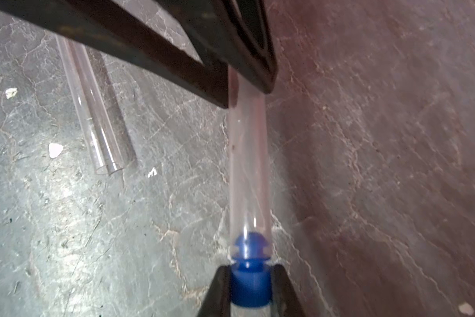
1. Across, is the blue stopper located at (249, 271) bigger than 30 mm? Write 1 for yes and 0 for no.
0
